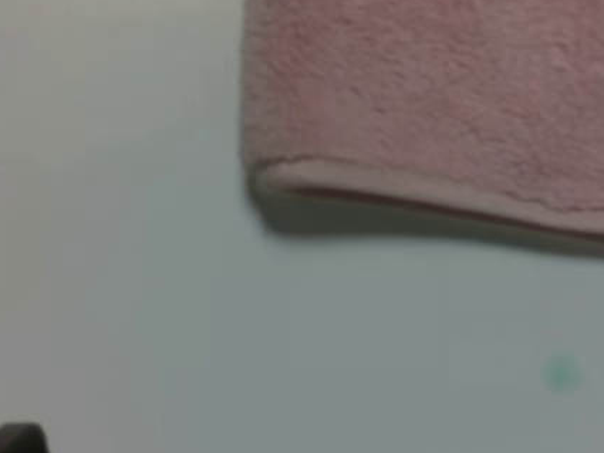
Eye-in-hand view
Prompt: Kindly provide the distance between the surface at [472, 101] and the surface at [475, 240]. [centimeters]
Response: 3.8 cm or so.

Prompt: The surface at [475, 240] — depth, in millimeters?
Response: Depth: 216 mm.

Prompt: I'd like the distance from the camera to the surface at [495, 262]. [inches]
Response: The camera is 8.5 in from the surface at [495, 262].

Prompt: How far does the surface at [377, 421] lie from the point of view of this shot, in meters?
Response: It's 0.217 m away.

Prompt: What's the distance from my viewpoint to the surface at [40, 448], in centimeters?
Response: Roughly 12.0 cm from the viewpoint.

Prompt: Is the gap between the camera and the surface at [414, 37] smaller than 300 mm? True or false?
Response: True.

